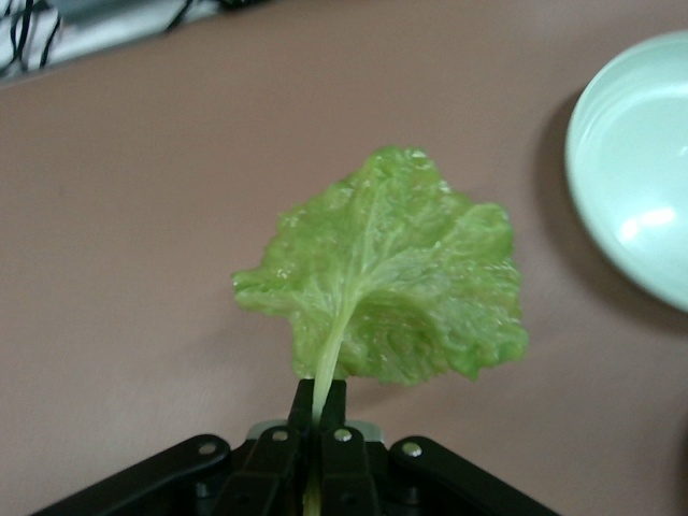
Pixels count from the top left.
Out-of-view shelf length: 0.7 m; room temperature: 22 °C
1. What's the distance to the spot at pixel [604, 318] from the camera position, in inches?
10.5 in
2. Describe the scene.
A black gripper holds a leafy piece of greenery by its stem above a plain brownish surface. Part of a pale, round dish shows at the right edge. Some dark cables are visible in the top left corner.
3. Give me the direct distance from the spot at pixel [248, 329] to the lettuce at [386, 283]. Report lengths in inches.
5.0 in
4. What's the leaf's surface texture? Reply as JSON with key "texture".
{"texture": "crinkled"}
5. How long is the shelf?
0.7 m
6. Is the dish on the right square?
No, the dish on the right is round.
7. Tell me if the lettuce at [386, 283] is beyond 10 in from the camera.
no
